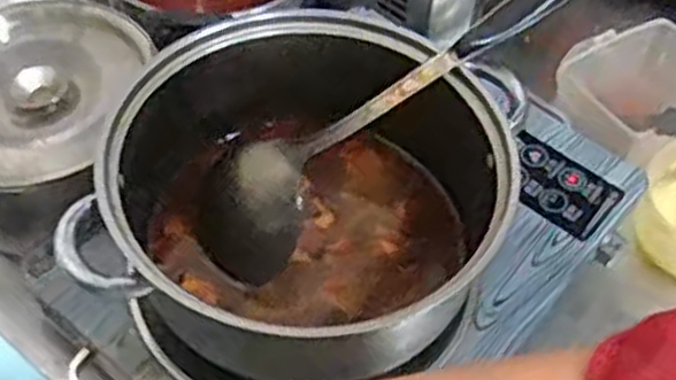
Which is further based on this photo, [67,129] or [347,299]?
[67,129]

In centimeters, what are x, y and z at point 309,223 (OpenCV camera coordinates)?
(-1.9, 2.2, 58.8)

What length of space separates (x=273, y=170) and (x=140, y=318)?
124 millimetres

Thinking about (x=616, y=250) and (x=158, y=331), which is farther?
(x=616, y=250)

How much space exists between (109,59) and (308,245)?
0.712 feet

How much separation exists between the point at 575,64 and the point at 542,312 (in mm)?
236

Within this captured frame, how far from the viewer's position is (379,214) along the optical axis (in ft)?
1.976

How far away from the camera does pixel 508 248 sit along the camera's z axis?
60.3cm

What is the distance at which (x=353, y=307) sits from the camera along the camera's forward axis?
1.803 ft

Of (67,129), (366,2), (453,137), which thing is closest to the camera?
(453,137)

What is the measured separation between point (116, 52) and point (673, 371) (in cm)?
48.9

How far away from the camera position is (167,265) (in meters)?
0.568

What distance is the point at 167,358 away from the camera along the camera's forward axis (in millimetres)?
543

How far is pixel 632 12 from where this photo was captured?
0.893m

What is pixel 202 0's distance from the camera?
826 millimetres

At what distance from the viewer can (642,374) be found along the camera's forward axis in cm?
30.0

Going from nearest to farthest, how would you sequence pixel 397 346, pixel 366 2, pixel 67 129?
pixel 397 346 < pixel 67 129 < pixel 366 2

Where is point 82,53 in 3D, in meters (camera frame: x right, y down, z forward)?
(-0.191, -0.102, 0.669)

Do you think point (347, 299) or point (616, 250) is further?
point (616, 250)

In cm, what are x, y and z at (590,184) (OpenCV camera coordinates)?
(18.4, -0.4, 65.1)

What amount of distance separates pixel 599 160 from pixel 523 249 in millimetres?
109

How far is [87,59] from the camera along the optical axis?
666 millimetres

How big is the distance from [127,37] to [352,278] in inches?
10.43
